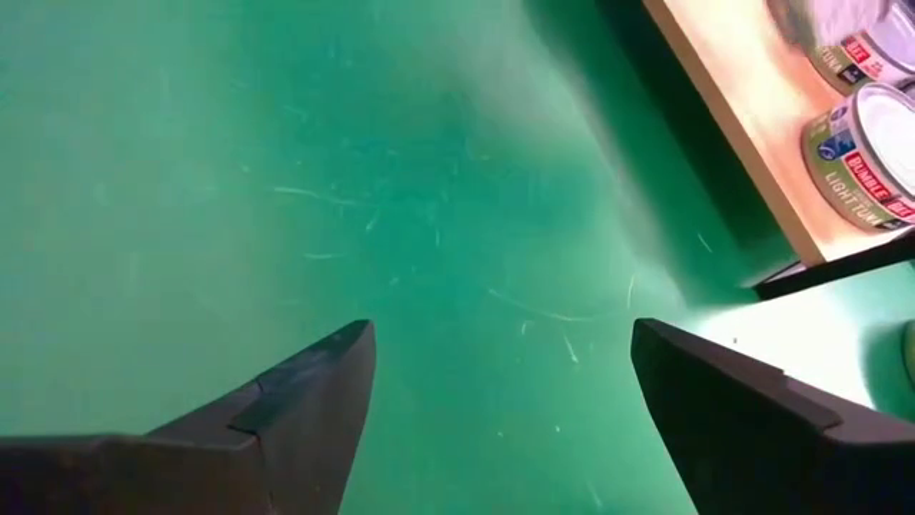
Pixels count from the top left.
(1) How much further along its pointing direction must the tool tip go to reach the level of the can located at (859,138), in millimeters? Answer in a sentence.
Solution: Looking down the gripper's axis, the fingertips are behind the can located at (859,138) by 162 mm.
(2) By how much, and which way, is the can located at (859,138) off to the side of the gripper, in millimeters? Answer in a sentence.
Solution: The lateral move that lines the hand up with the can located at (859,138) is 205 mm right.
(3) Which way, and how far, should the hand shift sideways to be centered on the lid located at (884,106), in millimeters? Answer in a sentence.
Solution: With respect to the gripper tips, the lateral displacement of the lid located at (884,106) is 234 mm right.
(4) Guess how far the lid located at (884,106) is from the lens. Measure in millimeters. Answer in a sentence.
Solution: The distance between the lens and the lid located at (884,106) is 268 mm.
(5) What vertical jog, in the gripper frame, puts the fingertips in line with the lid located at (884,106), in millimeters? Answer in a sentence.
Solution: In the gripper frame, the vertical correction needed to align with the lid located at (884,106) is 44 mm up.
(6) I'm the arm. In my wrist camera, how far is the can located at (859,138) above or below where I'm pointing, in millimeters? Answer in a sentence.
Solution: From the hand camera's perspective, the can located at (859,138) is offset from the gripper centerline by 29 mm up.
